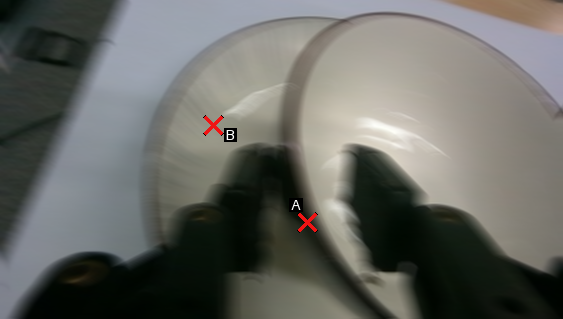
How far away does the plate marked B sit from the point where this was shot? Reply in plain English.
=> Close to 0.138 meters.
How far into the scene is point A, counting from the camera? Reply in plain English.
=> Around 0.069 meters.
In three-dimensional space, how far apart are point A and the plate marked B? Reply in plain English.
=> 0.085 meters or so.
